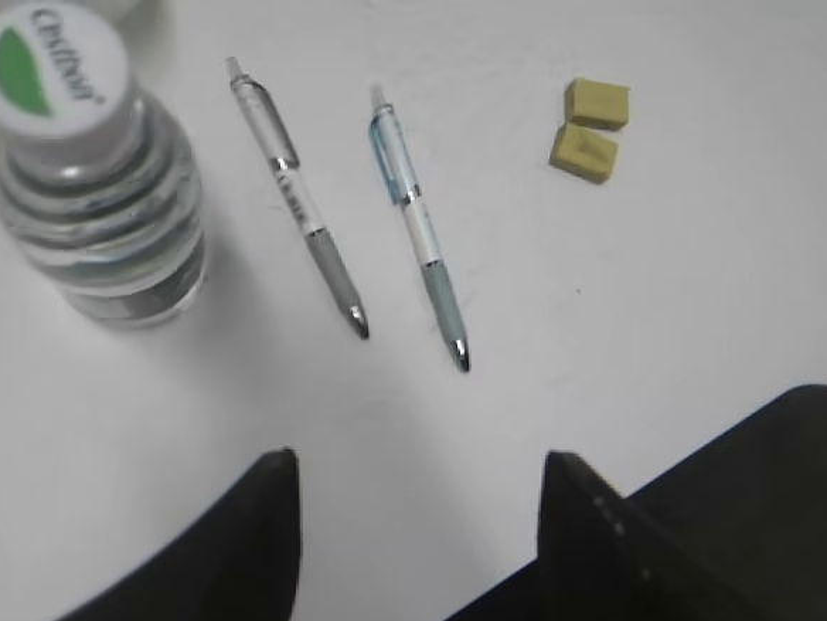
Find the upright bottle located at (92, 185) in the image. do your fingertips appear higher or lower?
lower
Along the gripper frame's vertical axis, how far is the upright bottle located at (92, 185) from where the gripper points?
up 4.1 centimeters
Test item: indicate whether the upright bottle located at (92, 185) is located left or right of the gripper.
left
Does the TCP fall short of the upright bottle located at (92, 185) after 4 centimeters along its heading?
yes
